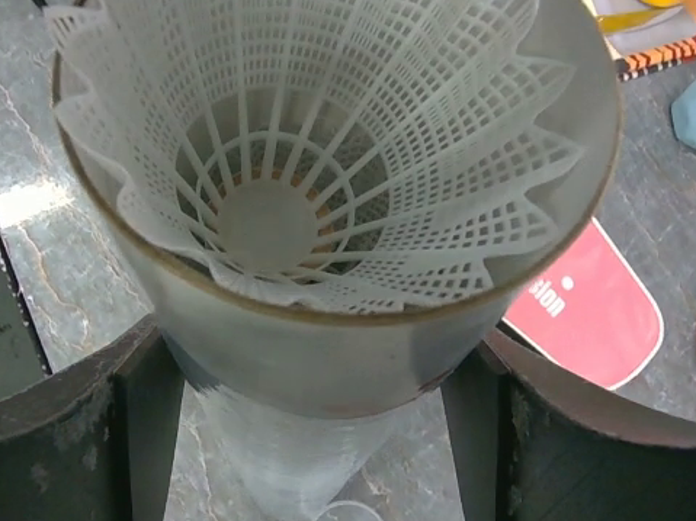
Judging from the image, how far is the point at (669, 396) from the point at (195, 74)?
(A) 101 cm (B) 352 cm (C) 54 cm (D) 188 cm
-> (C) 54 cm
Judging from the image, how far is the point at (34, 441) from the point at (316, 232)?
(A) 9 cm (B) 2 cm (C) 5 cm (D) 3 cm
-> (A) 9 cm
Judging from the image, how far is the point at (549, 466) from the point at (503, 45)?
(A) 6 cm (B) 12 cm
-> (A) 6 cm
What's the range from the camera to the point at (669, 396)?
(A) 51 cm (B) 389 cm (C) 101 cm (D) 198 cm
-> (A) 51 cm
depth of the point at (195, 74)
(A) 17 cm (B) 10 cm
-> (B) 10 cm
